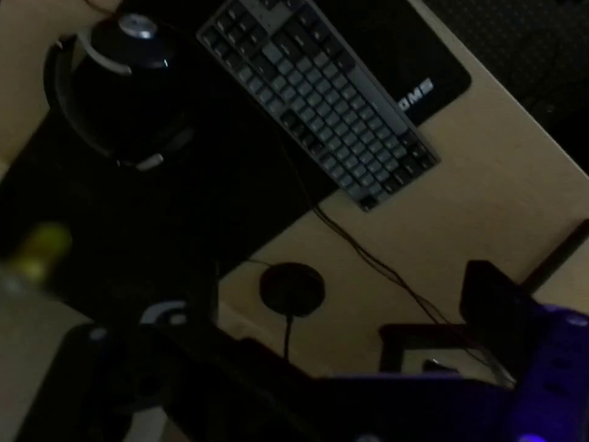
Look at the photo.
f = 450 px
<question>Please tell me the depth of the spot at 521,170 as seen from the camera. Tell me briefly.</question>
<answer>68.8 centimeters, roughly.</answer>
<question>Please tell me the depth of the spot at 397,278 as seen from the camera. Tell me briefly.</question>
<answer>80.8 centimeters, roughly.</answer>
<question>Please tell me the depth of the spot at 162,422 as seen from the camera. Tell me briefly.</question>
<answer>89.8 centimeters, roughly.</answer>
